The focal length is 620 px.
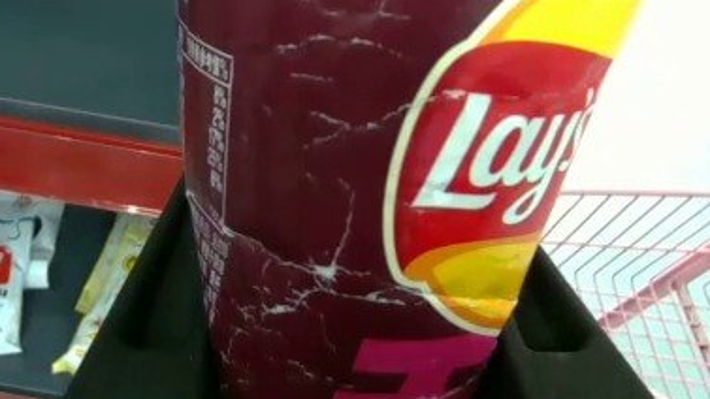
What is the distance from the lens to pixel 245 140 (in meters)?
0.065

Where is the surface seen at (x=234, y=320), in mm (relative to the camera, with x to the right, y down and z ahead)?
(-16, 16, 79)

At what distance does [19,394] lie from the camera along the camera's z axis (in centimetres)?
59.5

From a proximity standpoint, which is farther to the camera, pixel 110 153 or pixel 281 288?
pixel 110 153

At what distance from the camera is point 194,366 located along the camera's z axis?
80 millimetres

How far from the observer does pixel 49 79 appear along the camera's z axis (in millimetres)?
301

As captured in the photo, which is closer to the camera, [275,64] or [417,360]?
[275,64]

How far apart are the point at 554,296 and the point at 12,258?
0.672 meters

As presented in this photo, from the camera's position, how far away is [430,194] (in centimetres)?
6.6

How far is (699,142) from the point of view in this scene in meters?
1.992

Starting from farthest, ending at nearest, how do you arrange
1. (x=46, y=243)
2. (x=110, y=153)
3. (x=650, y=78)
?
(x=650, y=78) → (x=46, y=243) → (x=110, y=153)

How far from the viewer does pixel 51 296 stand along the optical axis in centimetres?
65.8

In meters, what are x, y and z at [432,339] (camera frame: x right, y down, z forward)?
(0.009, 0.017, 0.078)

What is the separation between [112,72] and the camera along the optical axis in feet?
1.029

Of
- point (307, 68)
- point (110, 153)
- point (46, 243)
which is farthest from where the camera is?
point (46, 243)

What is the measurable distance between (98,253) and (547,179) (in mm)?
712

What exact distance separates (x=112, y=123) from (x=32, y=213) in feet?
1.503

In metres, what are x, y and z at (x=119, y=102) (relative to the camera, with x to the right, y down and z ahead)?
(-0.120, -0.049, 0.299)

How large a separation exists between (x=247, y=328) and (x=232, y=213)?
0.017m

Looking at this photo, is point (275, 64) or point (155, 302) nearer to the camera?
point (275, 64)

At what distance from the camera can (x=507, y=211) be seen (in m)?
0.070

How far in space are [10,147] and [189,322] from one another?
25.2cm
